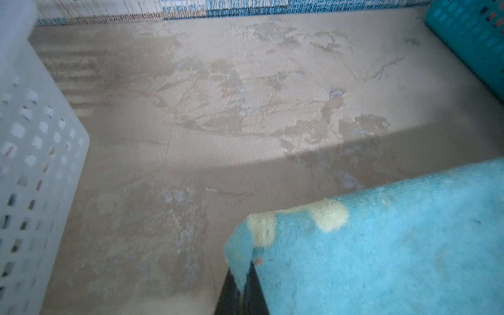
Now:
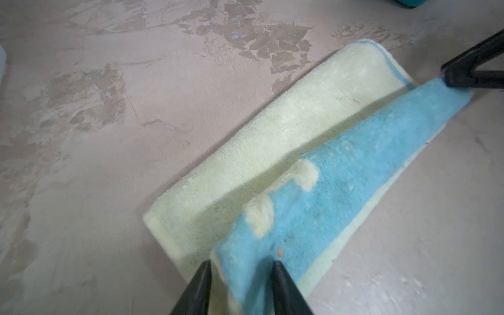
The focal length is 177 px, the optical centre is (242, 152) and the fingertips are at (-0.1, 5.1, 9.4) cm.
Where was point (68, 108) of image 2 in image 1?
[139, 245]
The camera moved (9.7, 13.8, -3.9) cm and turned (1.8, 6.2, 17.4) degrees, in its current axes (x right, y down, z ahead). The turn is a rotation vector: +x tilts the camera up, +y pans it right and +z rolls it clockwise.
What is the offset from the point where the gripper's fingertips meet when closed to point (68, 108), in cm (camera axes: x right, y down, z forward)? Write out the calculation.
Match in image 1: (139, 245)
Lens distortion: small
Corrected for the turn = (139, 245) rotated by (-1.8, -6.2, -17.4) degrees = (147, 290)
Shift in y = 290 - 108 = 182 px
Pixels from centre = 290 - 152 = 138 px
Depth = (focal length * move down - pixels from centre * move ahead) / shift = (177 * 13.8 - 138 * (-3.9)) / 182 = (2442.6 - (-538.2)) / 182 = 2980.8 / 182 = 16.4 cm
Right of the camera ~ -16.2 cm
Down from the camera ~ -3.7 cm
From the fingertips = (right, down, depth) - fingertips = (-16.2, -3.7, 16.4) - (-0.1, 5.1, 9.4) = (-16.1, -8.8, 7.0) cm
If I closed now, would that point be between the fingertips? no
